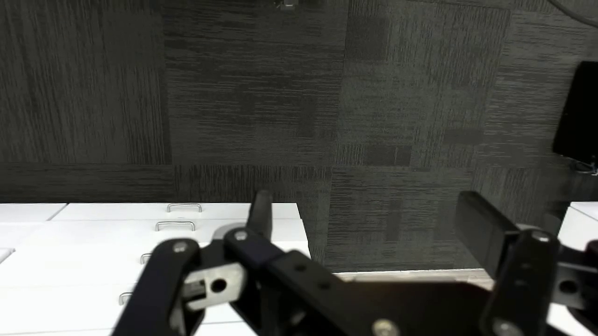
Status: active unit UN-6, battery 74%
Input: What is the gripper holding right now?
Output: The gripper doesn't appear to be holding anything.
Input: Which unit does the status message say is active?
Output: UN-6
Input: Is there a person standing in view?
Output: No, there is no person in view.
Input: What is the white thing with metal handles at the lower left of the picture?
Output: A set of drawers
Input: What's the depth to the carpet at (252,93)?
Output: Approximately 1.23 m.
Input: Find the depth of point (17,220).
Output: Approximately 1.09 m.
